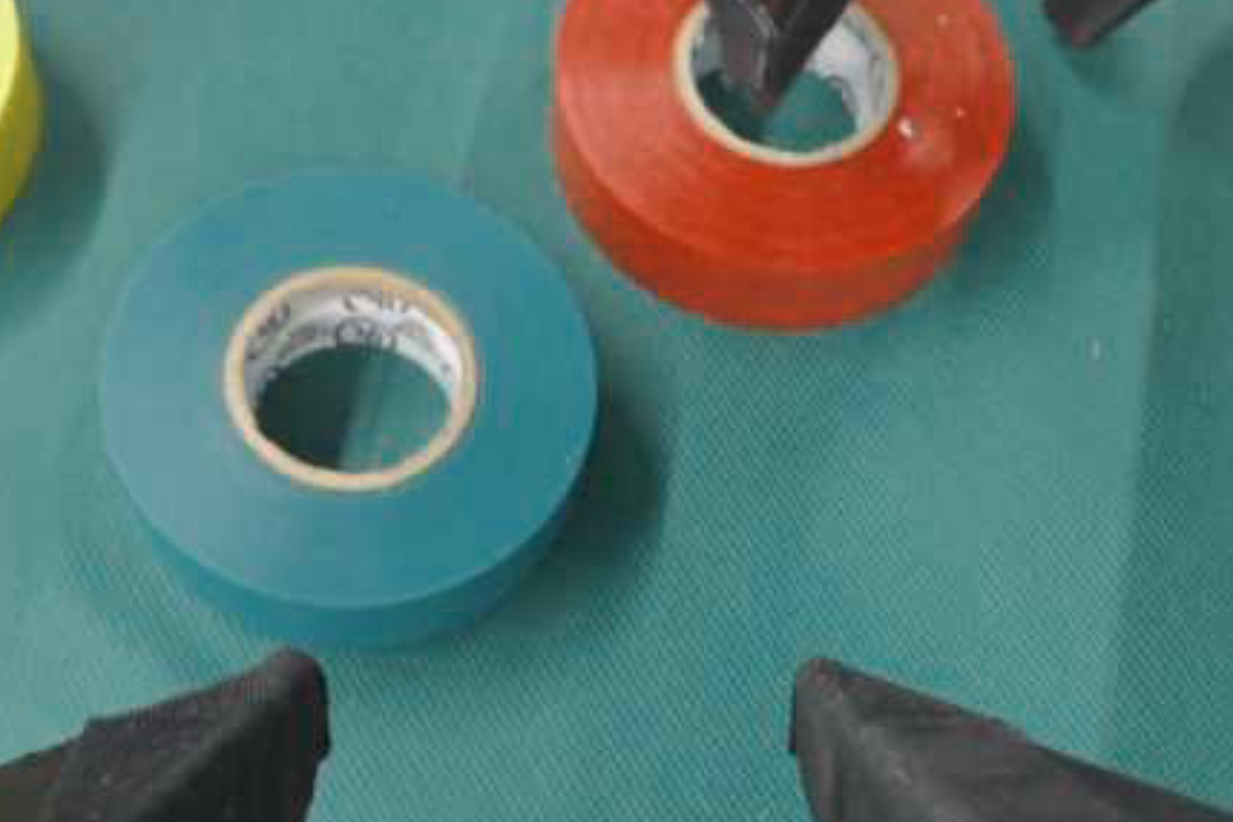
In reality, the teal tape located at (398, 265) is 2.9 in wide.
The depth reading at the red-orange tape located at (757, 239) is 11.2 in.
